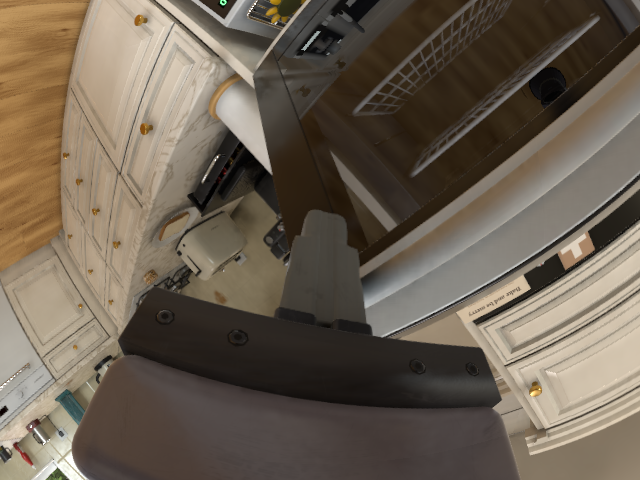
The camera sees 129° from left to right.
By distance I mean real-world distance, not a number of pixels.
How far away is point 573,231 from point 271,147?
11.50 inches

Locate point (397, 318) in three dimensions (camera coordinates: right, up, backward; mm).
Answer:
(45, -45, -157)

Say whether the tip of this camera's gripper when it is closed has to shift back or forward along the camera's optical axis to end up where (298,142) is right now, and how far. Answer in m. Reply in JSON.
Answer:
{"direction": "forward", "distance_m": 0.114}

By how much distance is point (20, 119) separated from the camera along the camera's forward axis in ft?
2.116

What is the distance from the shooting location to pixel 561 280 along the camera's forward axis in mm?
345

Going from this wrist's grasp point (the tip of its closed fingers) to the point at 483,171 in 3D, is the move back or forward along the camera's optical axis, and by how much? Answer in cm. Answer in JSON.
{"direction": "back", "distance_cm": 2.2}

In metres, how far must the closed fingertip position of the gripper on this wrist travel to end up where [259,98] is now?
0.305

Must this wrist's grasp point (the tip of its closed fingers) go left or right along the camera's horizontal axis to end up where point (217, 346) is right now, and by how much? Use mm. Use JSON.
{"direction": "left", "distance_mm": 22}

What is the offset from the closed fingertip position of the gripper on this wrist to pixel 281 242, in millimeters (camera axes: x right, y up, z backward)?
(-103, -10, -602)

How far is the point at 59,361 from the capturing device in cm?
107.0

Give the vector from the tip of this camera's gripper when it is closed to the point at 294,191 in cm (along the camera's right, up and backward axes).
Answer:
(-2.4, 4.2, -10.5)

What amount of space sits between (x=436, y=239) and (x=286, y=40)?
392 mm

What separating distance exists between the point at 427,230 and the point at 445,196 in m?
0.022

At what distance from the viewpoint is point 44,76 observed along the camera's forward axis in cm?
62.0

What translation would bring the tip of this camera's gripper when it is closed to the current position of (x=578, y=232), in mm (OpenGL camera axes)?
(123, 1, 57)

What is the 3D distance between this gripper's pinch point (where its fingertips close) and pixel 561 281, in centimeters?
44.3

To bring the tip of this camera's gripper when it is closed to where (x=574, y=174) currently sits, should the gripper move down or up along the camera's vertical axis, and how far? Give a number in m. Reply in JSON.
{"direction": "up", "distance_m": 0.027}

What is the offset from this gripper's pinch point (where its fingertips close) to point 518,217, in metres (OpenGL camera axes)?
(0.094, 0.008, 0.040)

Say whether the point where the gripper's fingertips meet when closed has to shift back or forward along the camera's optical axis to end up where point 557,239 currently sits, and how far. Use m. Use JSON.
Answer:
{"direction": "back", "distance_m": 0.055}

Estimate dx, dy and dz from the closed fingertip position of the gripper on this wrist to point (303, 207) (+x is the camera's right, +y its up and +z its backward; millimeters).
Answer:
(-15, 25, -90)
